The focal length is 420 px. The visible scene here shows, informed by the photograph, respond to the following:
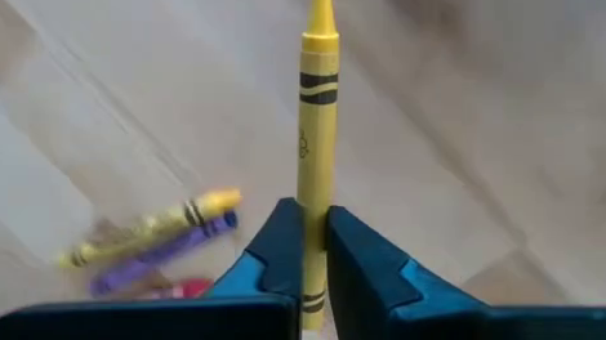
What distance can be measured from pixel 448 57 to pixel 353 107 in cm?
3.7

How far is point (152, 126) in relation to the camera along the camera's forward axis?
166 millimetres

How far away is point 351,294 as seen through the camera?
0.256ft

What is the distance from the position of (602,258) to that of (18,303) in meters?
0.259

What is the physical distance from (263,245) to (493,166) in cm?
11.3

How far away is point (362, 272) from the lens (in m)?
0.072

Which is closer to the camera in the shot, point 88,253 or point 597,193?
point 597,193

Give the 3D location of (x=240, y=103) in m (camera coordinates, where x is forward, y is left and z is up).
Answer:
(0.160, 0.024, 0.026)

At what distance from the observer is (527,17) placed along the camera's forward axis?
142mm

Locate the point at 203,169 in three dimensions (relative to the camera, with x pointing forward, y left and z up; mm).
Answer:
(170, 41, 0)

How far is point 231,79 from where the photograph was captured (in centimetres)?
15.7

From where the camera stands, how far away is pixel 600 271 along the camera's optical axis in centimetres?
16.8

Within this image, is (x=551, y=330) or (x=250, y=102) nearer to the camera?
(x=551, y=330)

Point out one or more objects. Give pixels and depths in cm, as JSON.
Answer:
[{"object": "yellow crayon", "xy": [313, 124], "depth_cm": 9.3}]

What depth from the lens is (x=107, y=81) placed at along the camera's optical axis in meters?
0.162

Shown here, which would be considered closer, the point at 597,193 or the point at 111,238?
the point at 597,193

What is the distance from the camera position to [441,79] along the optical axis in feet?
0.494

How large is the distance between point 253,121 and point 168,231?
58 mm
